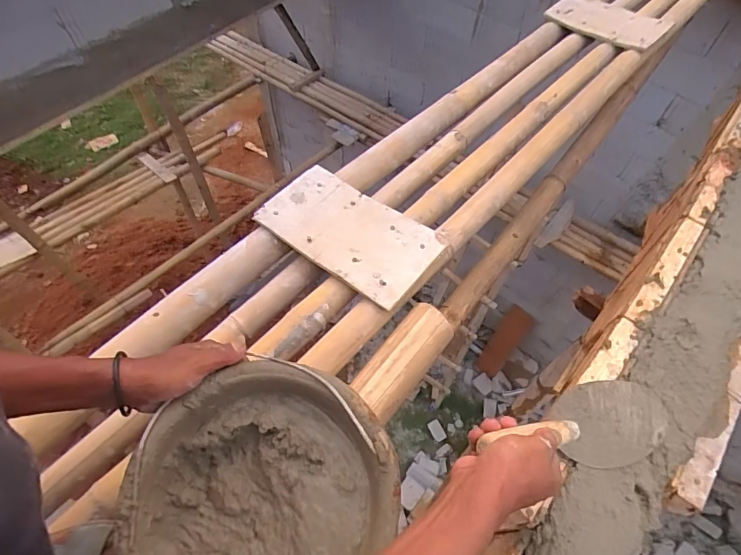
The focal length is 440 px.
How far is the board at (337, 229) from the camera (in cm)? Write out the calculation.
Endpoints: (284, 188), (420, 277)
Real size ≈ 28.0 cm
Apparent size = √((420 - 284)² + (277 - 188)²) = 163 px
Depth = focal length · real size / apparent size = 440 · 28.0 / 163 = 75.6 cm
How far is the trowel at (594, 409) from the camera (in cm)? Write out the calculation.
Endpoints: (480, 437), (661, 437)
Real size ≈ 19.8 cm
Apparent size = 661 - 480 = 181 px
Depth = focal length · real size / apparent size = 440 · 19.8 / 181 = 48.1 cm
